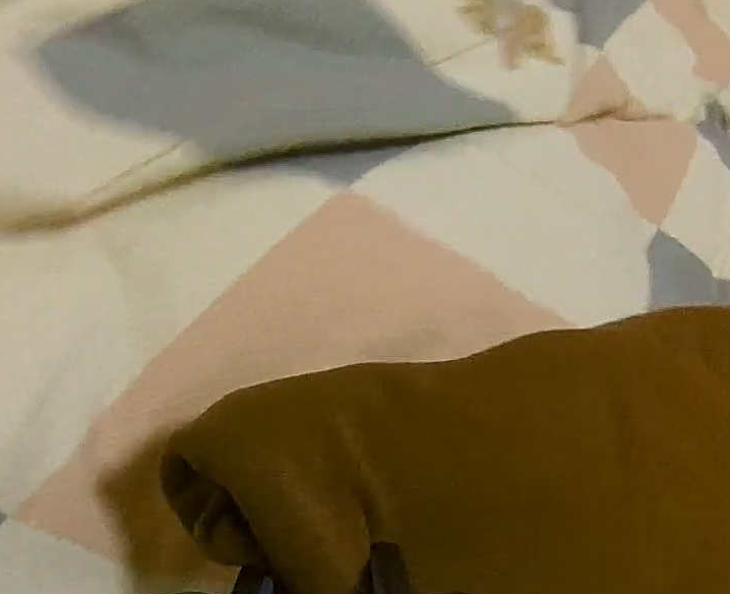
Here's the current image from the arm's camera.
the spot at (223, 57) camera range: 0.20 meters
farther target (the bed located at (235, 133), the pink-grey-cream checkered quilt located at (32, 111)): the bed
deeper object, the spot at (448, 405) vs the spot at (122, 399): the spot at (448, 405)
the spot at (122, 399) to the pink-grey-cream checkered quilt located at (32, 111) dist: 0.07 meters
further back: the spot at (419, 290) or the spot at (432, 452): the spot at (419, 290)
the spot at (200, 442) depth (from camera): 0.14 meters
the spot at (80, 9) depth from viewpoint: 0.18 meters
Distance (the spot at (80, 9), the bed located at (235, 133)): 0.05 meters
